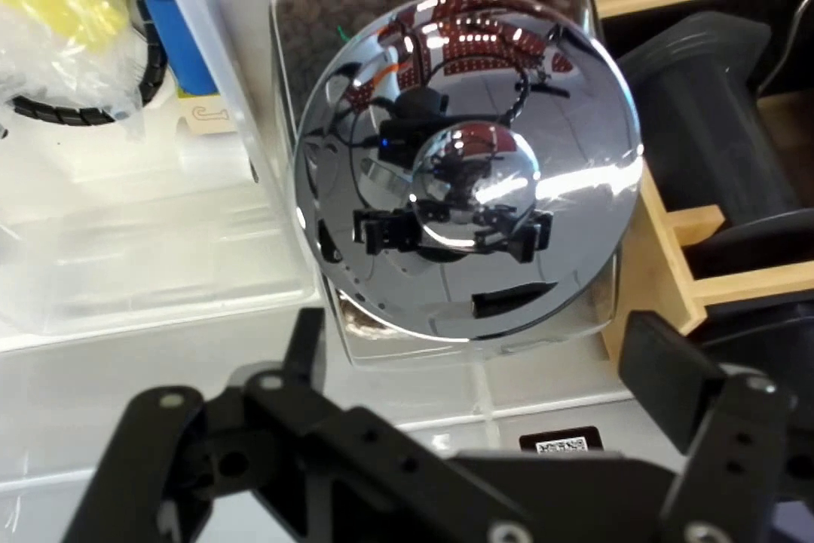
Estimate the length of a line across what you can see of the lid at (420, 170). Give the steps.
Real span ≈ 12.8 cm
Opposite edges: (294, 170), (641, 170)
Span in the image = 641 - 294 = 347 px
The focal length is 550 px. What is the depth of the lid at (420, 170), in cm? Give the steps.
Depth = focal length × real span / span in the image = 550 × 12.8 / 347 = 20.3 cm
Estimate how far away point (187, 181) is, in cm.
42.3
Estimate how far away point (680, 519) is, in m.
0.072
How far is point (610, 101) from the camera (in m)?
0.190
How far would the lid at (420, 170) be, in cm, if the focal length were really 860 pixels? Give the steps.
Depth = focal length × real span / span in the image = 860 × 12.8 / 347 = 31.7 cm
